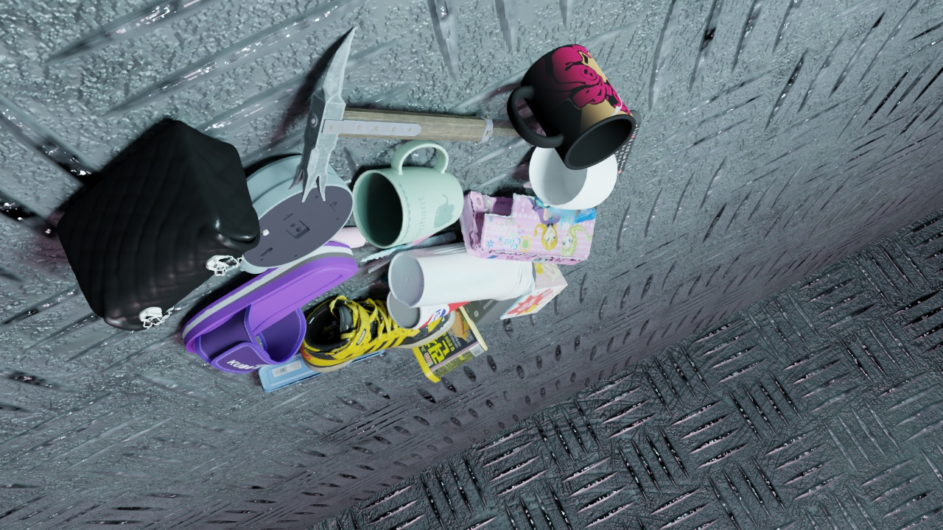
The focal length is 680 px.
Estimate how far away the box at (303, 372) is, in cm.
109.7
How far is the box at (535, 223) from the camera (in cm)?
91.0
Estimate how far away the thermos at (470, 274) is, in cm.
91.3
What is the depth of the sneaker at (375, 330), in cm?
98.0
